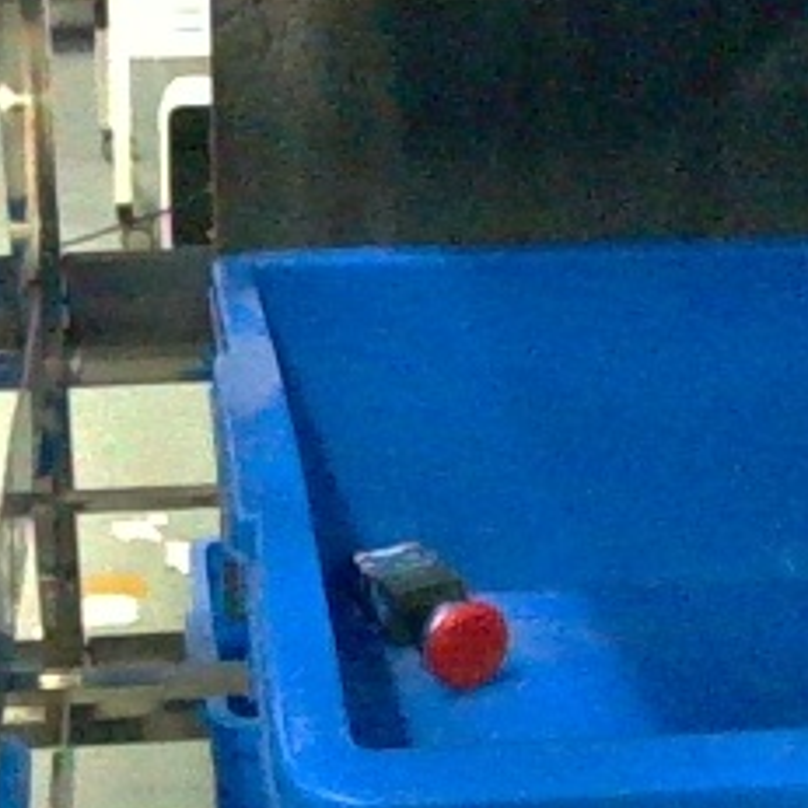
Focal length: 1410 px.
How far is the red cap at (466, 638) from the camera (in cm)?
58.5
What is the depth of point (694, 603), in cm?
63.7
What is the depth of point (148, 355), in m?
1.199
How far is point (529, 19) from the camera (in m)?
0.586
